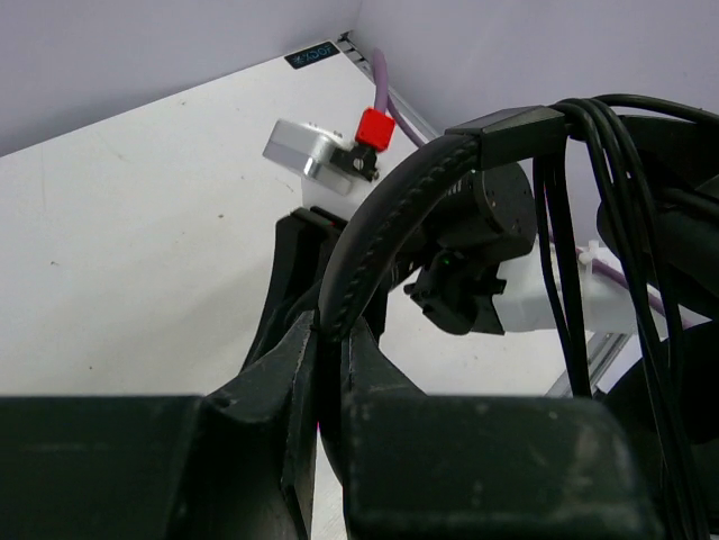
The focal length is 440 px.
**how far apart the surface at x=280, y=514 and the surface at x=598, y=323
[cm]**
Roughly 31.5cm.

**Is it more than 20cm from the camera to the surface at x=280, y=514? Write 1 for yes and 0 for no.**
0

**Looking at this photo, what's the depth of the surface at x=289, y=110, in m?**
About 0.718m.

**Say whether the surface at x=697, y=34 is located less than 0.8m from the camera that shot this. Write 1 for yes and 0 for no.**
1

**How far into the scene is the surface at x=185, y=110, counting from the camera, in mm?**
Looks like 662mm.

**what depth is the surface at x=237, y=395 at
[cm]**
Depth: 7.9cm.

